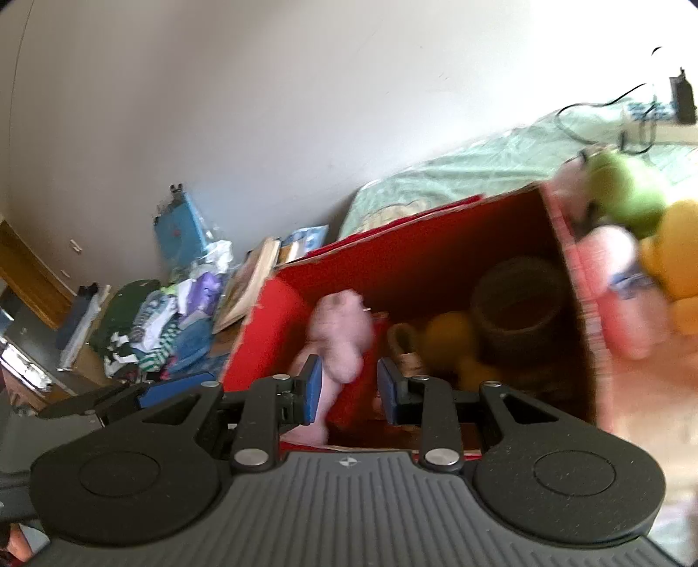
### How far off is the spot at [421, 369] from whoever took this picture?
[A] 50.8 cm
[B] 26.9 cm
B

### Estimate how far from the lens the spot at [490, 237] is.
[A] 25.2 cm
[B] 113.4 cm
[C] 53.5 cm
[D] 11.9 cm
A

### So how far away from us is the spot at [466, 97] in this picture?
[A] 49.5 cm
[B] 104.0 cm
[C] 23.6 cm
A

### Find the distance between the spot at [103, 254] and the camera.
[A] 118.6 cm
[B] 221.6 cm
[C] 414.0 cm
[D] 773.3 cm
A

### Depth comparison between the spot at [209, 26] and the spot at [473, 510]: which is farther?
[A] the spot at [473, 510]
[B] the spot at [209, 26]
B

### For this image, determine the depth of the spot at [409, 329].
[A] 30.2 cm
[B] 47.8 cm
A

### Give me the direct distance from the spot at [473, 510] to the spot at [409, 329].
[A] 26.3 cm
[B] 14.1 cm
A

